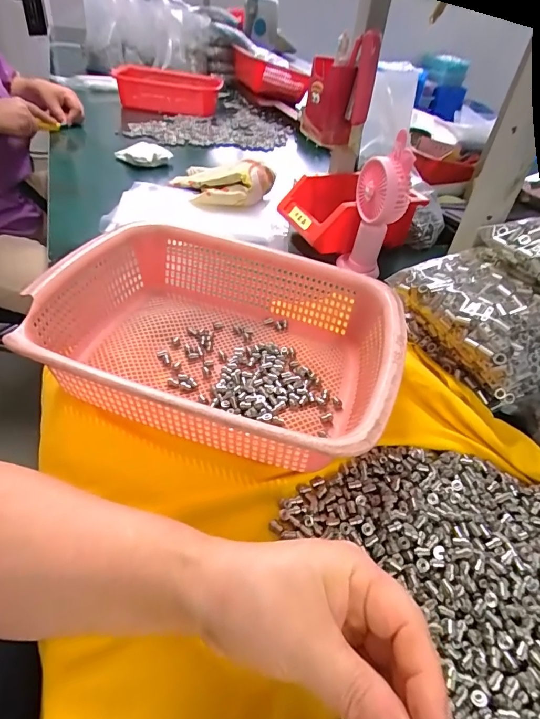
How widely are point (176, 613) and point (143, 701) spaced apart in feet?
0.217

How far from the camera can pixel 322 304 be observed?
0.433m

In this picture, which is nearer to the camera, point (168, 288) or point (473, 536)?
point (473, 536)

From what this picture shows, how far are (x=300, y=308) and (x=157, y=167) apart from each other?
559 millimetres

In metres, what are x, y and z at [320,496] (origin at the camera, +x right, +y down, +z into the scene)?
(0.039, 0.104, 0.319)

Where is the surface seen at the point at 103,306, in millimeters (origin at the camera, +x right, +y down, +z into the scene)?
(-163, -52, 411)

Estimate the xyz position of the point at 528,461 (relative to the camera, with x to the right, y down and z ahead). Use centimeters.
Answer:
(21.1, 8.3, 34.3)

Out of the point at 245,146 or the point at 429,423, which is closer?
the point at 429,423

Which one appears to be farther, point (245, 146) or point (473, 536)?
point (245, 146)

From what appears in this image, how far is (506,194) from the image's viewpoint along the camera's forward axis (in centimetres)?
41.4

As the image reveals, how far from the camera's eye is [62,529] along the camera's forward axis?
0.216m

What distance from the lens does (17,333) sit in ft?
0.977

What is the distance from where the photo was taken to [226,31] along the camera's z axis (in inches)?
55.92

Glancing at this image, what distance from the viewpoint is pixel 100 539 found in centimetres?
21.2

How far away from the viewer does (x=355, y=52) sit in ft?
1.767

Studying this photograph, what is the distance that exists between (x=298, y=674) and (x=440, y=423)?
0.262 m

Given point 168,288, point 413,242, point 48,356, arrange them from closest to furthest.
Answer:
1. point 48,356
2. point 168,288
3. point 413,242

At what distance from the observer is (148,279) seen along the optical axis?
45.7 centimetres

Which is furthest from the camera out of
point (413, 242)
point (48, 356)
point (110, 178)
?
point (110, 178)

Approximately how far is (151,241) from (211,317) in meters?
0.099

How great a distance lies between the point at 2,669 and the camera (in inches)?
14.12

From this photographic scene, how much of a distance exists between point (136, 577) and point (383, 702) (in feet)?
0.382

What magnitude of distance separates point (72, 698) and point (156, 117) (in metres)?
1.249
